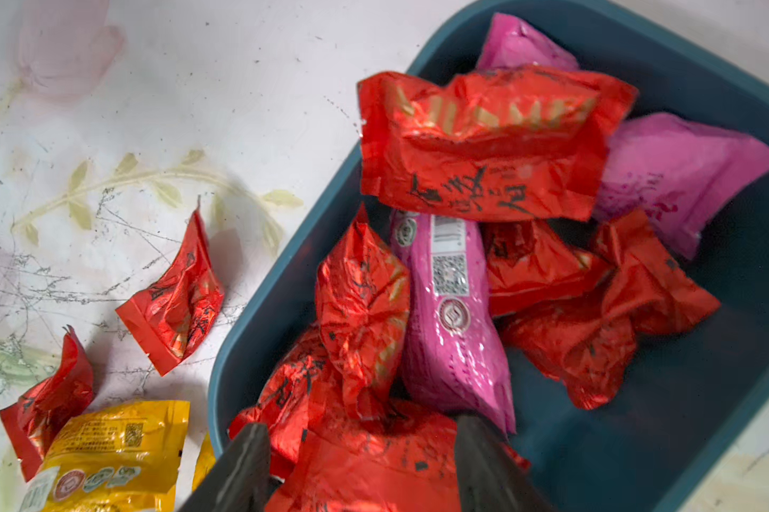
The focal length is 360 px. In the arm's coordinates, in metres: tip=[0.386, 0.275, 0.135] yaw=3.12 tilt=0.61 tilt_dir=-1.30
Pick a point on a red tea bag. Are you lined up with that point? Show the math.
Red tea bag: pixel (371, 478)
Spot straight below the gripper: (383, 392)
Error right in the image ~ -0.003 m
Error up in the image ~ -0.026 m
Image right, in the arm's axes = (cos(yaw), sin(yaw)) = (cos(3.12), sin(3.12)) = (-1.000, 0.022)
Image up, in the arm's axes = (-sin(yaw), cos(yaw)) = (-0.022, -1.000)
Move = error right * image right + error up * image up = -0.003 * (-1.000, 0.022) + (-0.026) * (-0.022, -1.000) = (0.004, 0.026) m
Target = tip + move = (0.386, 0.275) + (0.004, 0.026) = (0.390, 0.301) m
Length of the move = sqrt(0.004**2 + 0.026**2) = 0.026 m
Lined up (within 0.02 m)? 0.026 >= 0.02, so no
